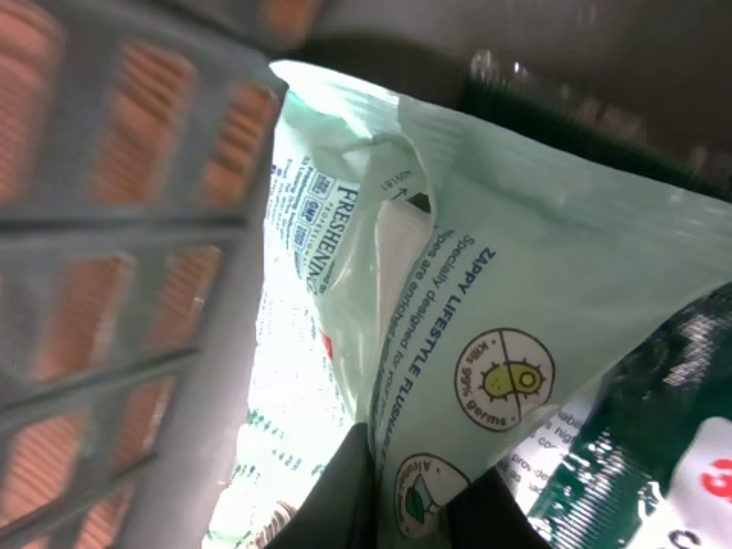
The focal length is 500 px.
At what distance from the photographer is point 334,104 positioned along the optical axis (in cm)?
11.4

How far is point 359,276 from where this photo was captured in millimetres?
112

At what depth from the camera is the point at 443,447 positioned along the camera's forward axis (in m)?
0.081

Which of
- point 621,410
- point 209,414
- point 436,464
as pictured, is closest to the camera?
point 436,464

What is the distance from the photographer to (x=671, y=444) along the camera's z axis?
9.7 cm

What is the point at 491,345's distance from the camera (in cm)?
8.6

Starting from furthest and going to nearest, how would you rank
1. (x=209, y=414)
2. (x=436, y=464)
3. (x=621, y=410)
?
(x=209, y=414)
(x=621, y=410)
(x=436, y=464)

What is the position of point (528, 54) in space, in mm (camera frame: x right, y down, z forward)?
(35, -47, 102)

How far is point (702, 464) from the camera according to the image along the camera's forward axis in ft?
0.313

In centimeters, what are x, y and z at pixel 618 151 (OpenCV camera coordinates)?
(5.2, -2.5, 9.8)

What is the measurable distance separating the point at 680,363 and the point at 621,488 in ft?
0.099

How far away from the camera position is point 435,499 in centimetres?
7.6

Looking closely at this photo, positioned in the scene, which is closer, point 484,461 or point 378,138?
point 484,461

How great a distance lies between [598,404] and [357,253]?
0.202ft

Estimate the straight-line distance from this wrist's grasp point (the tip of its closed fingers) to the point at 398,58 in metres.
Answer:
0.084

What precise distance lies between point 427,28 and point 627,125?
4.7cm

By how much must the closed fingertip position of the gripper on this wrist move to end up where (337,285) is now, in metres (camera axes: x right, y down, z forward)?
(-0.013, -0.031, 0.020)

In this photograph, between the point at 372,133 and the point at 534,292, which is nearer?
the point at 534,292

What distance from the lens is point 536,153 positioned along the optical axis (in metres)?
0.098

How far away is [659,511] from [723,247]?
0.186 feet

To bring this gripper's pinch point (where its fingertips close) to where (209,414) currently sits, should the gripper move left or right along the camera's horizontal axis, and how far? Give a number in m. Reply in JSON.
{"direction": "left", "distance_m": 0.050}

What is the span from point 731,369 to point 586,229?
1.58 inches

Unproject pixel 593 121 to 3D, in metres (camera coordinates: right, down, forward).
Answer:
(0.047, -0.032, 0.099)

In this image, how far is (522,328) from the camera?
0.285 feet

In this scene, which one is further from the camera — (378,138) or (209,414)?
(209,414)

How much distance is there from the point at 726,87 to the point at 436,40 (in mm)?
59
